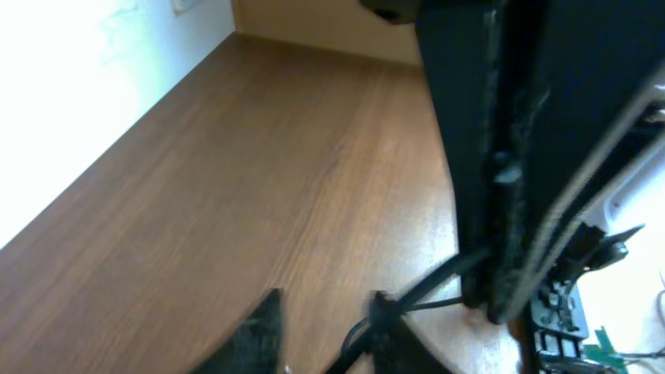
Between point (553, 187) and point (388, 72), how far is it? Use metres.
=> about 0.859m
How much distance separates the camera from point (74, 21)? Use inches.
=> about 20.4in
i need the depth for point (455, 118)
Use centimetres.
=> about 7.1cm
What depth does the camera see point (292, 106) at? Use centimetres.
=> about 74.8cm
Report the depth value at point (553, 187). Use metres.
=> about 0.061m
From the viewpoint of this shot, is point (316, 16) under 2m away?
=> yes
